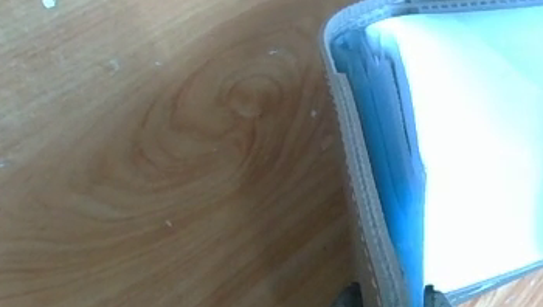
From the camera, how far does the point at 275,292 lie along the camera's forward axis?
0.174 metres

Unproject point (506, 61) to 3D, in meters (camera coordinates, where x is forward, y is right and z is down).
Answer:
(0.156, 0.056, -0.022)

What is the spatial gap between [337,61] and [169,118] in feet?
0.127

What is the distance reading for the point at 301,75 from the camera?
0.173 meters

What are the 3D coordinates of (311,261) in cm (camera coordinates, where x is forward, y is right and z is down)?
(18.0, 1.1, 2.9)

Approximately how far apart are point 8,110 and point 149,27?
33mm

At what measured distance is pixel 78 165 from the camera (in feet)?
0.465

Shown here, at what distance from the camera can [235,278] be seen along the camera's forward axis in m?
0.166

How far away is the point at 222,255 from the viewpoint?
0.535ft

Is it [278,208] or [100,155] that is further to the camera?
[278,208]

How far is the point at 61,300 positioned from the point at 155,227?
24 millimetres

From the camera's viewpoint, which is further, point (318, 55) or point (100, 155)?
point (318, 55)

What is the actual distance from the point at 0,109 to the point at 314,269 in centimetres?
8.6

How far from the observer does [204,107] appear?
0.157m

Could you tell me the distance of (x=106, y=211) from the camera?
14.6cm

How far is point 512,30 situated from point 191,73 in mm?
74

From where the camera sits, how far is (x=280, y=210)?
0.172 m

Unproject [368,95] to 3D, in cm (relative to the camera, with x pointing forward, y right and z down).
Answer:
(13.6, 2.0, -1.2)

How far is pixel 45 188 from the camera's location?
138mm
